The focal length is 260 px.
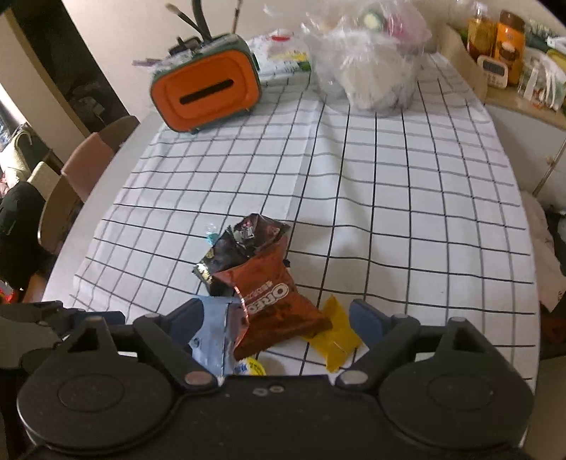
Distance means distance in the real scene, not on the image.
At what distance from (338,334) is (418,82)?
51.8 centimetres

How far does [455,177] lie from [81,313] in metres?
0.455

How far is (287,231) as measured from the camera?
12.40 inches

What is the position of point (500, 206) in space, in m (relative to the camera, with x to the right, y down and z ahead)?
(0.304, -0.047, 0.261)

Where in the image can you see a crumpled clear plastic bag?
(371, 67)

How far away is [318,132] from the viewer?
383 mm

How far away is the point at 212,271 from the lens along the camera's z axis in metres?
0.272

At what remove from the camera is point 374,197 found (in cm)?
31.3

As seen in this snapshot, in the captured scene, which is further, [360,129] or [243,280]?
[360,129]

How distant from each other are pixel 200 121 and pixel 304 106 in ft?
0.631

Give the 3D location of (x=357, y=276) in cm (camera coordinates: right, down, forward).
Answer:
(8.4, 3.8, 26.7)

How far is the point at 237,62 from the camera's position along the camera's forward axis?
361 mm

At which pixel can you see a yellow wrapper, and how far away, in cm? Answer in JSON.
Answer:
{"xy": [336, 333], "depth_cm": 22.2}

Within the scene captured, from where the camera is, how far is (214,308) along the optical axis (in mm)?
265

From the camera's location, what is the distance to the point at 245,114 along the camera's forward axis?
46.6 cm

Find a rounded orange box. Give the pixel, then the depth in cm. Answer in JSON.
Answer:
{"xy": [207, 94], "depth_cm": 40.1}

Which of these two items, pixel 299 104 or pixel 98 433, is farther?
pixel 299 104

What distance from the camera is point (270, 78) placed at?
1.718ft

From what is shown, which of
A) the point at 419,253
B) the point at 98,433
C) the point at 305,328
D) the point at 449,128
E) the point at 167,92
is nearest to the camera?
the point at 98,433

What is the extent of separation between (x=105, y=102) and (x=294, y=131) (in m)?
3.319
